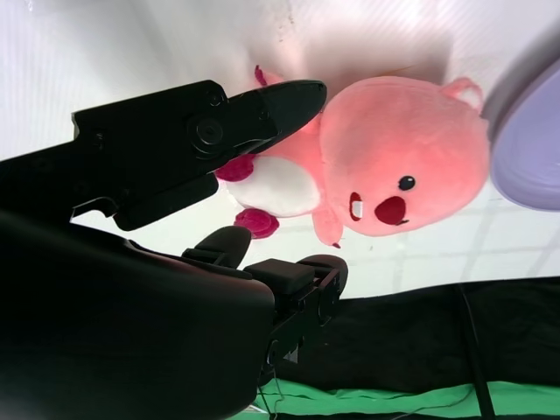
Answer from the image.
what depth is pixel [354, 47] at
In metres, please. ~0.222 m
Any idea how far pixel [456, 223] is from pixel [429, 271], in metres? ~0.112 m
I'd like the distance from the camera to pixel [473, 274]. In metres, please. ~0.461 m
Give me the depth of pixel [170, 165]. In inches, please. ~3.2 in
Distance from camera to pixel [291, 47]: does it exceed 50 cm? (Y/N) N
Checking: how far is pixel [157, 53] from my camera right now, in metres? ~0.232 m
